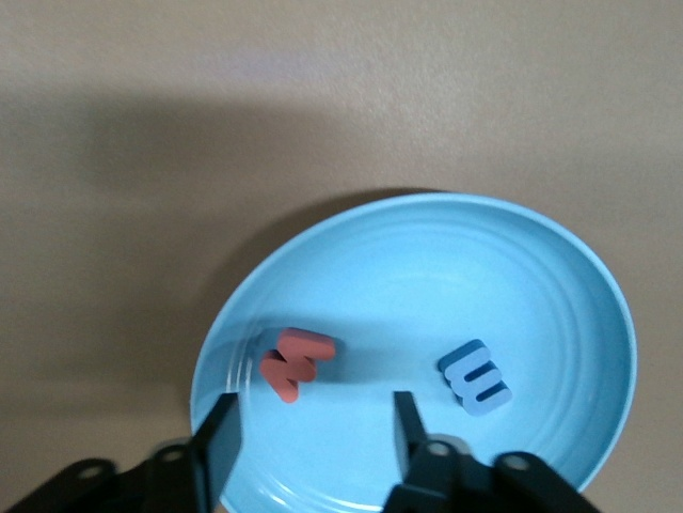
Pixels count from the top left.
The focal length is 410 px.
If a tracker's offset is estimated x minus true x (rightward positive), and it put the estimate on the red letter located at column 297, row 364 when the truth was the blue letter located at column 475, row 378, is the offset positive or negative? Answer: Negative.
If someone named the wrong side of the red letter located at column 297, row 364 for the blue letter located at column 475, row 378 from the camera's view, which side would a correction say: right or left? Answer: Right.
